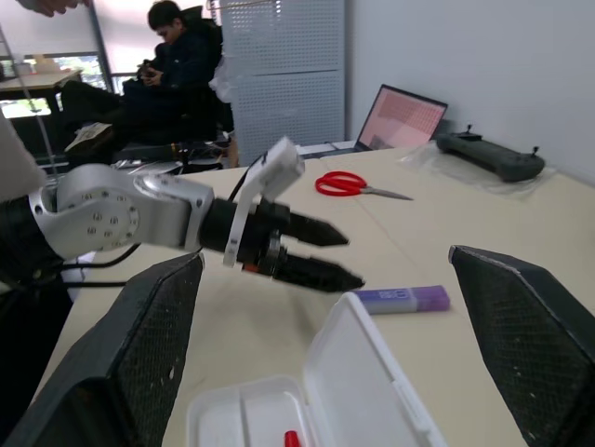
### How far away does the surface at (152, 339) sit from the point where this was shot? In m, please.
~0.068 m

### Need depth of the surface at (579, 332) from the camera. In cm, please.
~6.0 cm

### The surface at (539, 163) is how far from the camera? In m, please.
~0.638 m

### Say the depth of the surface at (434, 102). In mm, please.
~998 mm

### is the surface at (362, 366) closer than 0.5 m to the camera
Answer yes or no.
Yes

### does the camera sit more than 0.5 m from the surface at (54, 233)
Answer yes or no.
No

